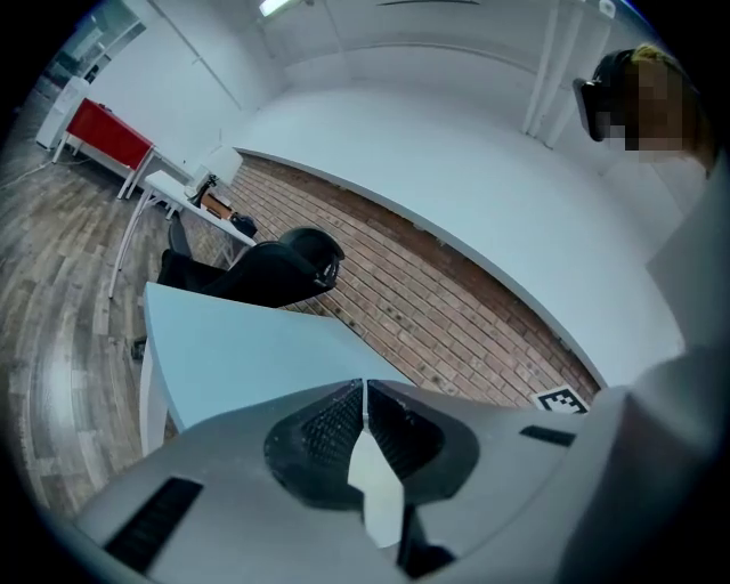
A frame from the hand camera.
camera range gap the spot at pixel x=370, y=269 over the spot at pixel x=503, y=273 (centimeters): 27.4
depth to the black chair @ x=268, y=268 (centimeters): 49.2
distance camera to the table @ x=240, y=354 (centimeters): 22.2
the spot at pixel x=412, y=221 z-depth (centimeters): 90.1
camera-to-spot at pixel x=321, y=175 distance (centimeters): 109.1
